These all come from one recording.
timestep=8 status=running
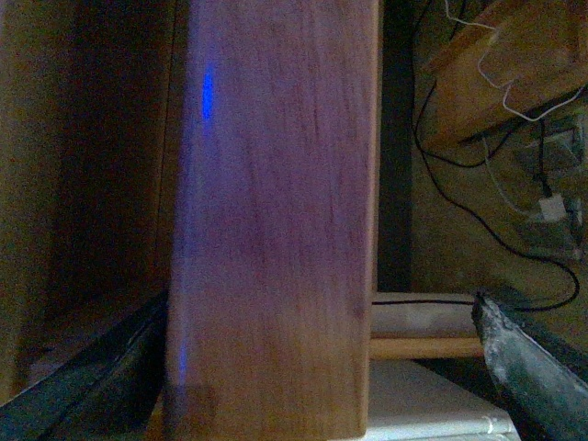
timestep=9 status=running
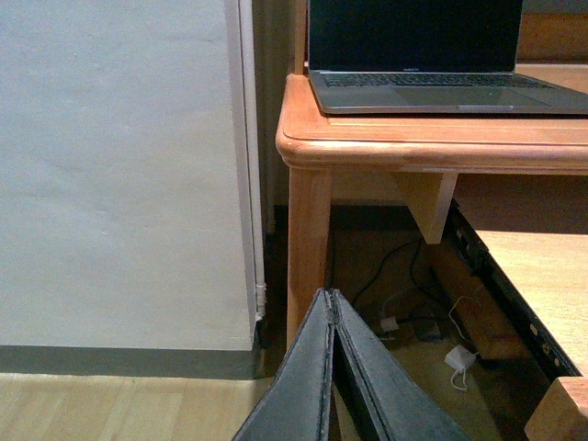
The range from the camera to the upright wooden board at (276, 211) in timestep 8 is 0.078 m.
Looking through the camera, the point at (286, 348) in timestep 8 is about 0.078 m away.
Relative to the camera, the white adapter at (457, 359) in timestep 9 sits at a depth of 0.975 m.
